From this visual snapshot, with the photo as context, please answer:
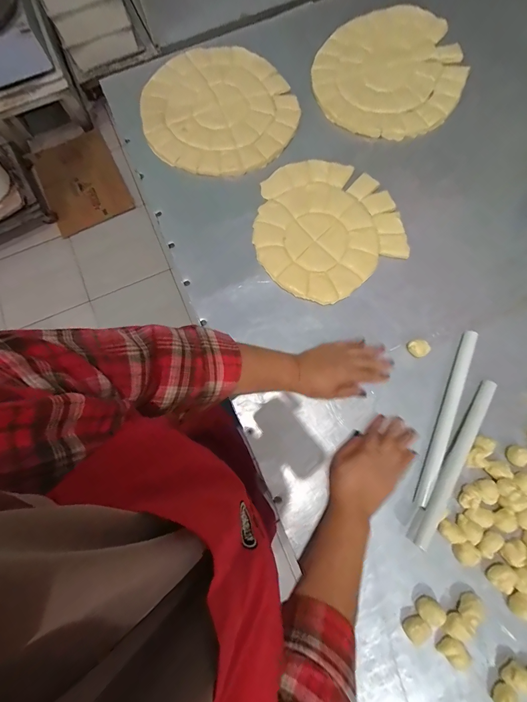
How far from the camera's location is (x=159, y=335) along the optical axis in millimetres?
352

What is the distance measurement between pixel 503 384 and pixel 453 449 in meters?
0.144

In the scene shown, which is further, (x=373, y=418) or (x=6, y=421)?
(x=373, y=418)

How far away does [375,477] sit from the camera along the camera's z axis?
0.444m

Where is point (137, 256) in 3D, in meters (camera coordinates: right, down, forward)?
(-0.629, -0.470, 1.601)

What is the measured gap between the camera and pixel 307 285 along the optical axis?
55.9 cm

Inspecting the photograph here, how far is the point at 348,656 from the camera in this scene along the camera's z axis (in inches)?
12.96

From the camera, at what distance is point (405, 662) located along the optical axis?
424mm

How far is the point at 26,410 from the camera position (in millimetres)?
184

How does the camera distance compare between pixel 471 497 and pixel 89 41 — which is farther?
pixel 89 41

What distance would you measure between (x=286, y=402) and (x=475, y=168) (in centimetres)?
56.5

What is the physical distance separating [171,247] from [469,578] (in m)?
0.702

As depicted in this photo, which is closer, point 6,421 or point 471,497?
point 6,421

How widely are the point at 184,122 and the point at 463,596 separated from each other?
939 millimetres

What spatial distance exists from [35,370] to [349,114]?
0.739 m

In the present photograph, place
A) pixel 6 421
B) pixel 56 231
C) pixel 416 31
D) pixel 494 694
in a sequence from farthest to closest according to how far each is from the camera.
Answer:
pixel 56 231 > pixel 416 31 > pixel 494 694 > pixel 6 421

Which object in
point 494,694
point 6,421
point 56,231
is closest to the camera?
point 6,421

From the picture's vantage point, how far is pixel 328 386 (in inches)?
18.92

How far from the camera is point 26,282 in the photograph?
5.560 ft

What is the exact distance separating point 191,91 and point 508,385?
82.1 centimetres

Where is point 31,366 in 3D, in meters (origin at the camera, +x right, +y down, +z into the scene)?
(-0.160, 0.011, 0.223)

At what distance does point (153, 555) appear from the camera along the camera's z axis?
0.546ft

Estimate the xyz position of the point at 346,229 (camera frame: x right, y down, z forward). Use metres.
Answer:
(0.151, -0.220, 0.581)
